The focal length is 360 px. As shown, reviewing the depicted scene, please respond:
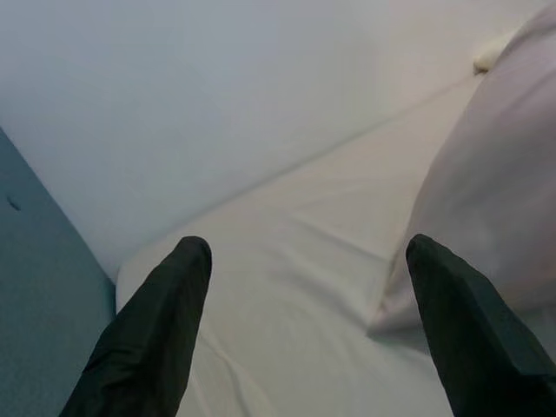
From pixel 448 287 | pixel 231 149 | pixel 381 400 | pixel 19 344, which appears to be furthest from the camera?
pixel 231 149

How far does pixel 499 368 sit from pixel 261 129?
0.86m

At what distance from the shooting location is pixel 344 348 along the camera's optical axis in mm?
440

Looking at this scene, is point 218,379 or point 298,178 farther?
point 298,178

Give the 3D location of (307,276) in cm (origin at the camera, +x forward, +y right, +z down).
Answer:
(59.0, 4.8, 10.7)

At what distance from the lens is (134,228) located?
0.83m

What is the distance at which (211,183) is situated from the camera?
2.868 feet

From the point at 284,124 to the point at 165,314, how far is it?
88.1cm

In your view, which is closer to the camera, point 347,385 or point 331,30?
point 347,385

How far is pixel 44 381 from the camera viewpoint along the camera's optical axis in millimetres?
322

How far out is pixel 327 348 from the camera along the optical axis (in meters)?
0.45

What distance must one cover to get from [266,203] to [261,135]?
17.4cm

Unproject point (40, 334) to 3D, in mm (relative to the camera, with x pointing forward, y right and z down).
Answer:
(359, -235, 122)

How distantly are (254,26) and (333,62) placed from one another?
0.23 meters

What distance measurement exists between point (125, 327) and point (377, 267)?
1.674 feet

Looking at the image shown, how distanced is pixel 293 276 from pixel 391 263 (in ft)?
0.53

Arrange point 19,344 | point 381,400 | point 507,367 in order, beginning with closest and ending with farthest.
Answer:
1. point 507,367
2. point 19,344
3. point 381,400

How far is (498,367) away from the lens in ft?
0.21

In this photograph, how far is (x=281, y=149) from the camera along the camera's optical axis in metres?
0.93

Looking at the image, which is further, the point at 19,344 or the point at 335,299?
the point at 335,299

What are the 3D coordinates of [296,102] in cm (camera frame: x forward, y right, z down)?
(91.6, 4.9, -27.7)

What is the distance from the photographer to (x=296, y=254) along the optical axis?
65.3 centimetres

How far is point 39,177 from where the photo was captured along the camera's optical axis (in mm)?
707
